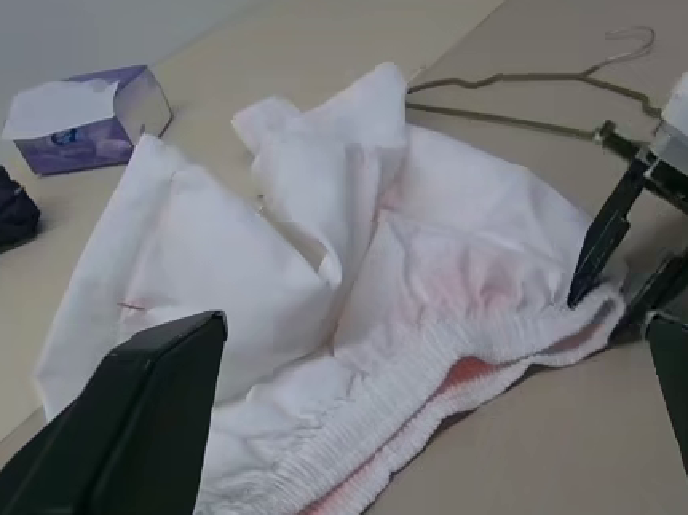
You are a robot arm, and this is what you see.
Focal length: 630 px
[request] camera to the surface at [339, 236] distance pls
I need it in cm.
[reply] 32.8
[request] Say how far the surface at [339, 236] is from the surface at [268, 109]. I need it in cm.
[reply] 21.6
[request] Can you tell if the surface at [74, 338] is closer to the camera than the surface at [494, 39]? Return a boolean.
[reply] True
